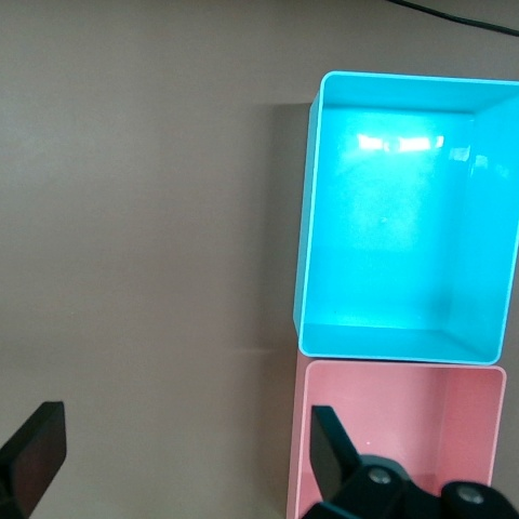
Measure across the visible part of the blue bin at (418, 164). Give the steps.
Actual size ≈ 32.4 cm
Edge pixels: (405, 359), (428, 77)
Size in the image = √((428 − 405)² + (359 − 77)²) = 283 px
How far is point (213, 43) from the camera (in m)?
0.537
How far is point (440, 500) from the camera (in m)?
0.099
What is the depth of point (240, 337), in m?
0.595
